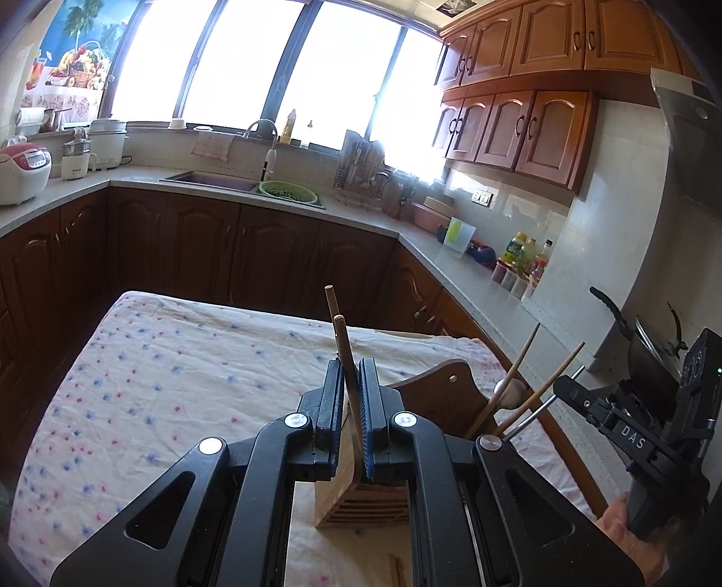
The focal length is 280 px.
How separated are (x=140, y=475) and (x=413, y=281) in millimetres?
1031

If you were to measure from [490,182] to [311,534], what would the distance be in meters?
1.776

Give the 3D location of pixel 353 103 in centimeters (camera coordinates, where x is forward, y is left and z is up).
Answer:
(153.8, -3.7, 128.9)

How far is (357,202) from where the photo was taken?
1542 millimetres

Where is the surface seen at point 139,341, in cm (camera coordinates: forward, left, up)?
(32.1, 30.3, -6.6)

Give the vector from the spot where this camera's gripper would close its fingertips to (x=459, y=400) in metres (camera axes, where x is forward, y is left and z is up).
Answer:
(0.074, -0.092, -0.051)

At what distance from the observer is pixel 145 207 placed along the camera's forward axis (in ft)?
3.168

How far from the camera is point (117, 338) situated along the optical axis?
303 millimetres

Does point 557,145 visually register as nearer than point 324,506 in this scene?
No

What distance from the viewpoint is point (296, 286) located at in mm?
1306

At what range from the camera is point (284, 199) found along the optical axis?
3.859 ft

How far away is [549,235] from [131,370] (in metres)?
1.433

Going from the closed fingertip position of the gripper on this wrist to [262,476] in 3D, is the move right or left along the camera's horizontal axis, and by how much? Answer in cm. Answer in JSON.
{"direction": "left", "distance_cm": 2.0}

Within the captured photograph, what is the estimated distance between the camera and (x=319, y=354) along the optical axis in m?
0.435

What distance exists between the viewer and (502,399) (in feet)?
0.709

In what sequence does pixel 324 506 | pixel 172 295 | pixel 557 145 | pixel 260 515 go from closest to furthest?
pixel 260 515 < pixel 324 506 < pixel 557 145 < pixel 172 295

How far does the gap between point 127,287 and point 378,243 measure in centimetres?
130.8

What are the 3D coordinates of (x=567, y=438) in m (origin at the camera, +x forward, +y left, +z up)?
(0.348, -0.413, -0.267)

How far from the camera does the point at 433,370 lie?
19.4 cm

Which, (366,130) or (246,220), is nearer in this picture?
(246,220)

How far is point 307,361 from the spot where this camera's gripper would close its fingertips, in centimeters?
29.7

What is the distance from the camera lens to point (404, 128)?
5.495ft

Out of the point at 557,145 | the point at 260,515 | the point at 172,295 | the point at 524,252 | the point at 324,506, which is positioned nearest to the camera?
the point at 260,515

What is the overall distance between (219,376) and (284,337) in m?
0.136

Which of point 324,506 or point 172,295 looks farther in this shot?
point 172,295

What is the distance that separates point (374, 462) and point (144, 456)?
0.906ft

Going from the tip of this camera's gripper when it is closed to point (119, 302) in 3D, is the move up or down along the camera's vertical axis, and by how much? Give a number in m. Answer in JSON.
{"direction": "up", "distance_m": 0.024}
